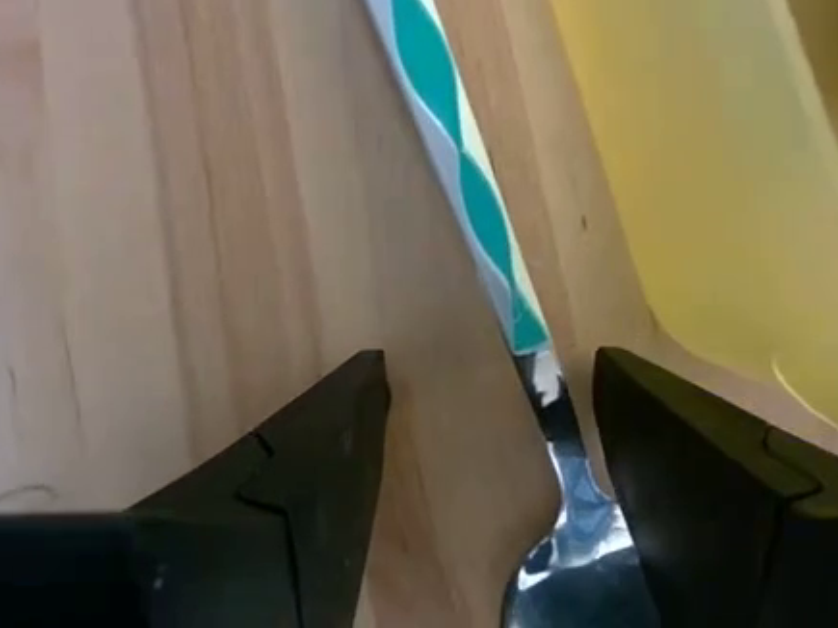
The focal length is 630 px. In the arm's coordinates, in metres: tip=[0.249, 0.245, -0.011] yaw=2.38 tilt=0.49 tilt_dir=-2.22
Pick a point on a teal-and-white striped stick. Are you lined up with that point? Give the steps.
Teal-and-white striped stick: at (449, 147)
Where the gripper would land: (502, 387)
Error right in the picture: about -0.009 m
Error up in the picture: about 0.041 m
Picture right, in the arm's axes = (cos(yaw), sin(yaw)) = (cos(2.38), sin(2.38)) = (-0.724, 0.690)
Picture up, in the arm's axes = (-sin(yaw), cos(yaw)) = (-0.690, -0.724)
Move = error right * picture right + error up * picture up = -0.009 * (-0.724, 0.690) + 0.041 * (-0.690, -0.724) = (-0.022, -0.036) m
Goal = tip + move = (0.249, 0.245) + (-0.022, -0.036) = (0.227, 0.209) m
Length of the move = sqrt((-0.022)^2 + (-0.036)^2) = 0.042 m
Lined up (within 0.02 m)? 0.042 >= 0.02, so no
